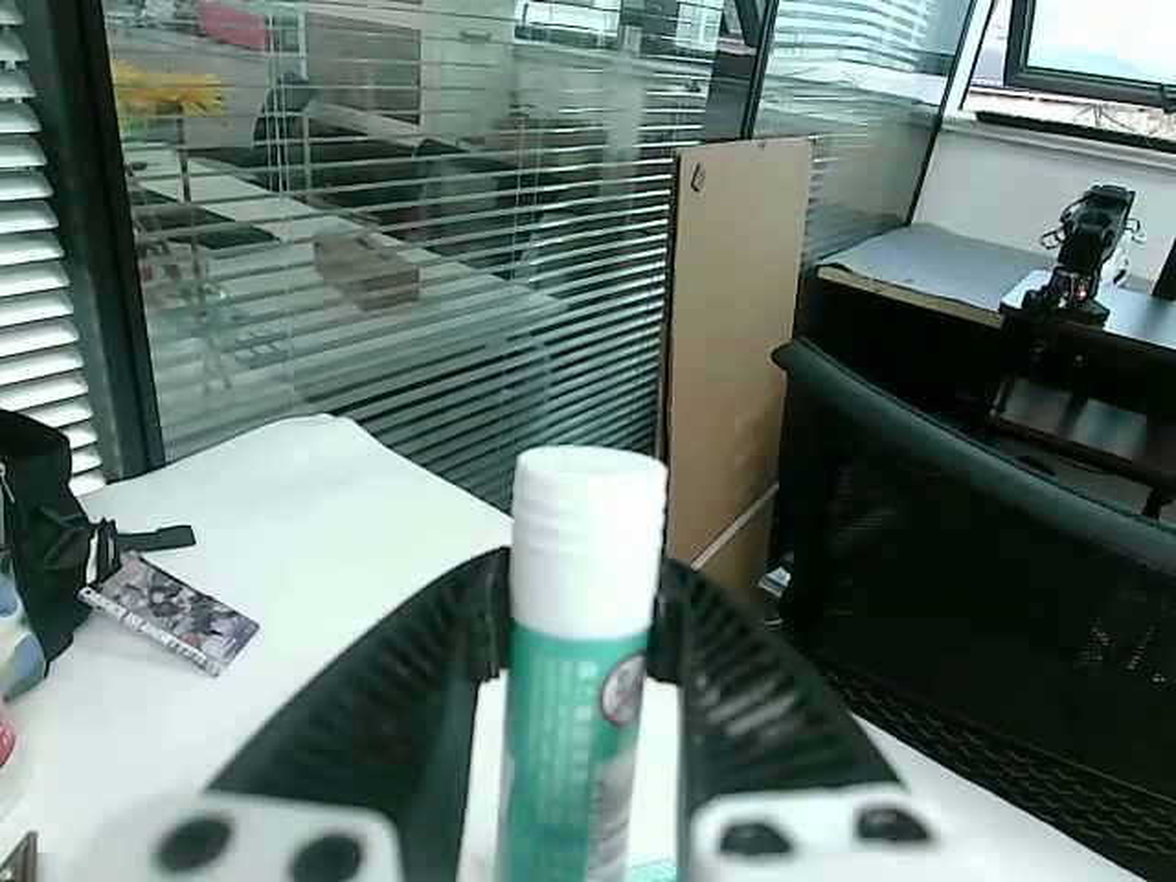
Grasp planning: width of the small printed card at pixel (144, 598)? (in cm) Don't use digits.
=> five centimetres
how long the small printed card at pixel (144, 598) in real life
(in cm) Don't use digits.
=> ten centimetres
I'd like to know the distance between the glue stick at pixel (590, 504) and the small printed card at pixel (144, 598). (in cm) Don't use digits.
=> fifty-four centimetres
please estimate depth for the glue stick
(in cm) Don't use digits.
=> twelve centimetres
